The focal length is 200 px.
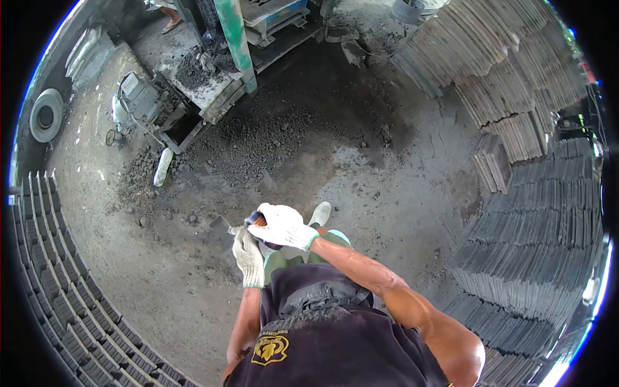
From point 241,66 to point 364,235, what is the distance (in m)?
1.293

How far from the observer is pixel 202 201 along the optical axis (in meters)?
1.175

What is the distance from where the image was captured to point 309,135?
128.8cm

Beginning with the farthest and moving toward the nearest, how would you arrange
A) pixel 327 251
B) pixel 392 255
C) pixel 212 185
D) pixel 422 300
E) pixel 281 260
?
1. pixel 392 255
2. pixel 212 185
3. pixel 281 260
4. pixel 327 251
5. pixel 422 300

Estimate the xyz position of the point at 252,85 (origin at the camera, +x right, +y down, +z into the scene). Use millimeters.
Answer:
(-370, -678, 1026)

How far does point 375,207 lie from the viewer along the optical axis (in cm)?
134.3

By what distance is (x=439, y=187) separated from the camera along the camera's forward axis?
1.333 metres

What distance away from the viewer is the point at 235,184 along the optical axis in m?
1.220

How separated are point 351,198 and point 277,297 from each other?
957 mm

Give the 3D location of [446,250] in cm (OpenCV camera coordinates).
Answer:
(111.7, 45.4, 135.2)

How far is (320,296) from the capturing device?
0.399m

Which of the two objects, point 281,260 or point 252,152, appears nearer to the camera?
point 281,260

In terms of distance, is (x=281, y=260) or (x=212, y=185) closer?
(x=281, y=260)

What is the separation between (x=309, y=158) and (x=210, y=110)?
692mm

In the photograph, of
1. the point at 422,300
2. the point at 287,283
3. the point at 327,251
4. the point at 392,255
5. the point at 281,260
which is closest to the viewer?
the point at 422,300

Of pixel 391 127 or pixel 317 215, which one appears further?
pixel 391 127

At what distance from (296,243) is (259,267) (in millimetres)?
112

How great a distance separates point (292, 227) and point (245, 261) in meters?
0.136

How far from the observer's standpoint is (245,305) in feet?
1.249

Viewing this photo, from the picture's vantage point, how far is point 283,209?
43.9 cm

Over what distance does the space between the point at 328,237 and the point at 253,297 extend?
0.438m

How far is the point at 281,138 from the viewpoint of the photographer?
1.255 m

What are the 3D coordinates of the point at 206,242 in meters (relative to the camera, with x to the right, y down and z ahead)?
(-0.738, 0.314, 1.206)
